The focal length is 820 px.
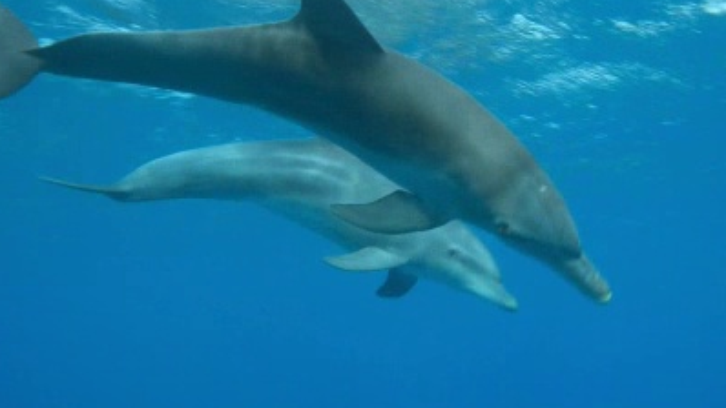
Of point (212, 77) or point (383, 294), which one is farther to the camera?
point (383, 294)

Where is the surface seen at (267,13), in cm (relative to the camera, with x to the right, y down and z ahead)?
(-187, -378, 1654)

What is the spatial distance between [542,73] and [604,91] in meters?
2.36

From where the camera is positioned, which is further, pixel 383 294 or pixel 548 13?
pixel 548 13

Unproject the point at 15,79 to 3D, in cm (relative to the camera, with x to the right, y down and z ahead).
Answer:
(-216, -78, 538)

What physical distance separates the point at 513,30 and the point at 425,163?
13.0m

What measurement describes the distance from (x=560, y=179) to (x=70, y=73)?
27.8 metres

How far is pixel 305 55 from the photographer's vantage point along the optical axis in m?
4.64

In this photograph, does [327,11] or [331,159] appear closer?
[327,11]

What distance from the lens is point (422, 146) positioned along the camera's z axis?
472cm

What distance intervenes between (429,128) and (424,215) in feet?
2.11

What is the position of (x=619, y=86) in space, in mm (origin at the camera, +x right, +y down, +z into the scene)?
(6580, -3033, 20565)

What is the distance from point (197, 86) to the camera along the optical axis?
16.6 ft

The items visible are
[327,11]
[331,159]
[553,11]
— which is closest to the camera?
[327,11]

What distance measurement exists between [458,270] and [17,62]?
4.75 m

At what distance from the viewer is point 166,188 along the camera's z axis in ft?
26.9

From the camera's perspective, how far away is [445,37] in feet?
57.3

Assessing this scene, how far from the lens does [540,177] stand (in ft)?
16.2

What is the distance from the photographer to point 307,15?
14.9 feet

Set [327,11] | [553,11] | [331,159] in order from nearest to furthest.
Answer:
[327,11]
[331,159]
[553,11]

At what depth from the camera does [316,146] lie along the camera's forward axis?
812 cm

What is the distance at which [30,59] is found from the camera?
5.37 metres

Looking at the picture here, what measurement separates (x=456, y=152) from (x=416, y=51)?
14065 mm
